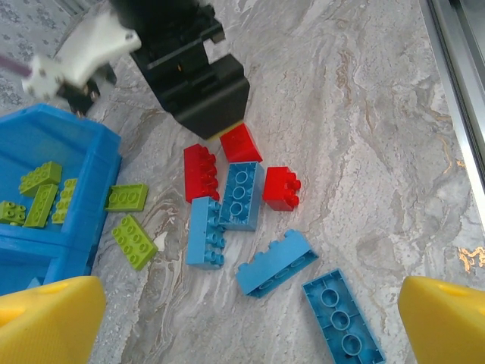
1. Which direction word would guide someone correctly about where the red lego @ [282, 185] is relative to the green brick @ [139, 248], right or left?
Right
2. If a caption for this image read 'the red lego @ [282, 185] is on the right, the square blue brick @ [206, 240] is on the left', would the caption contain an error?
No
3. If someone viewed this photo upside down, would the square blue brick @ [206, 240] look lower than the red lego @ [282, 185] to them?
No
